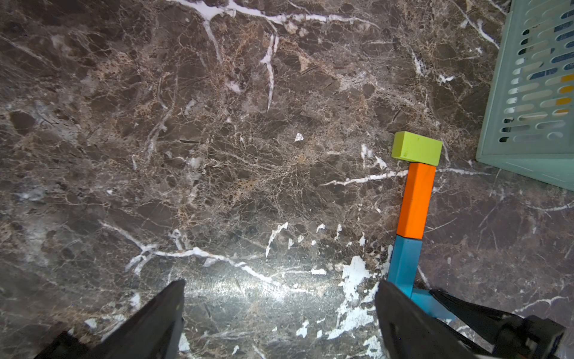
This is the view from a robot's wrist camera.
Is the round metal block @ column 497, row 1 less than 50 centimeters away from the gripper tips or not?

I'd need a view that shows the round metal block, and this one doesn't.

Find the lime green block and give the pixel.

column 417, row 153

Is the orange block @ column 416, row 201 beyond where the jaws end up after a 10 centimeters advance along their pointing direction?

Yes.

